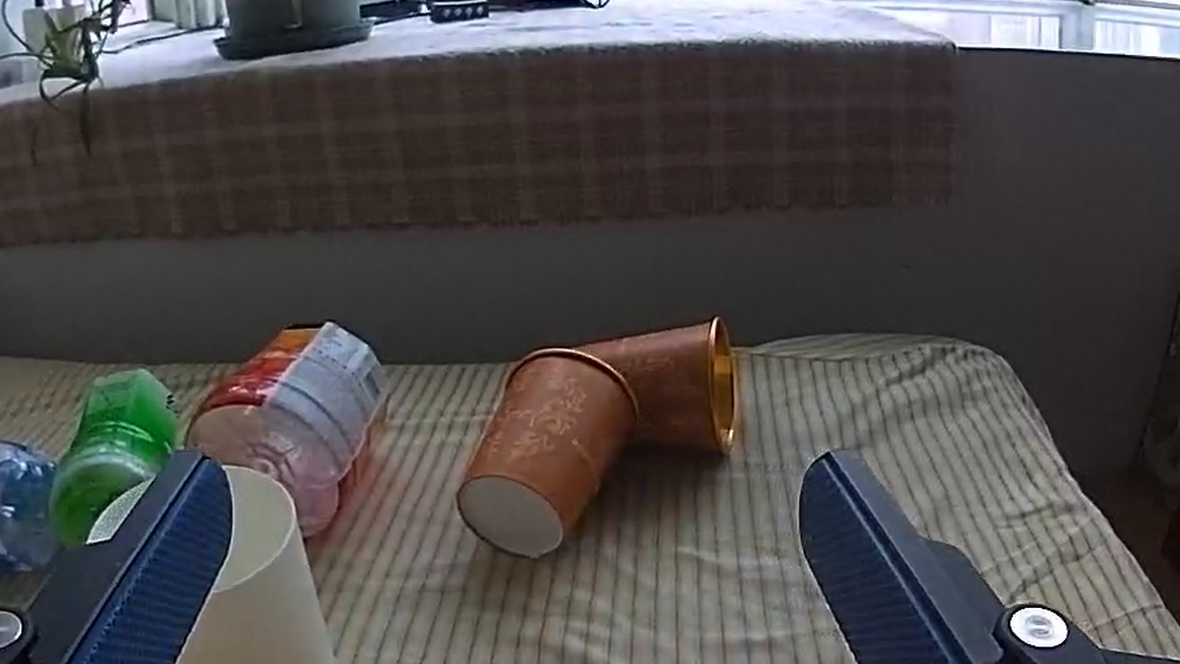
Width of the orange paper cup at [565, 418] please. Approx. 5.7 cm
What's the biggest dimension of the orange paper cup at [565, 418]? Approx. 10.1 cm
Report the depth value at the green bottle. Approx. 34.4 cm
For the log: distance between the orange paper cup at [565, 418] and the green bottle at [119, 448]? Approx. 20.9 cm
